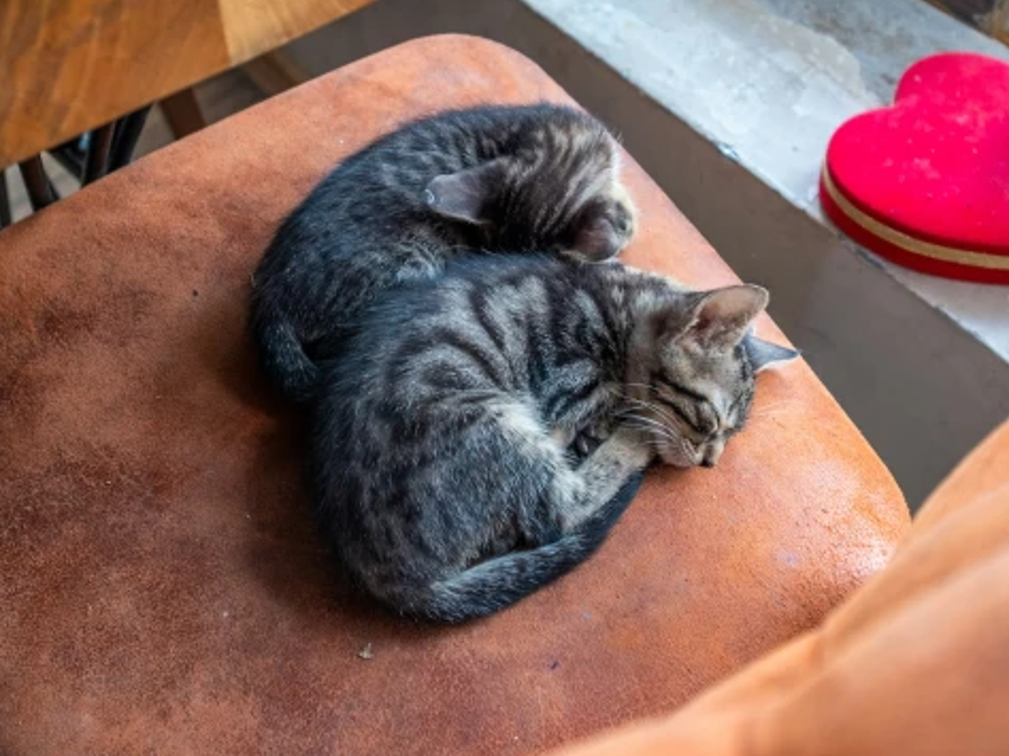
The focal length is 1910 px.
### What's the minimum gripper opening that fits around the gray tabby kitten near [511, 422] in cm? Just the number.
14.3

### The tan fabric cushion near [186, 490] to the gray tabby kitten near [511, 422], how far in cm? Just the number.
15.4

